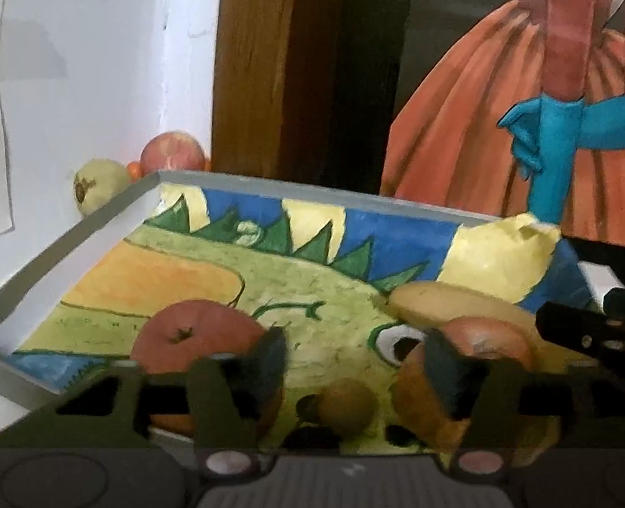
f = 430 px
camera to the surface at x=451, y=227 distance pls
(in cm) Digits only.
35.1
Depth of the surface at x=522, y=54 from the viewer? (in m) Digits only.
0.518
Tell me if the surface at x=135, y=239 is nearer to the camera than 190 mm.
No.
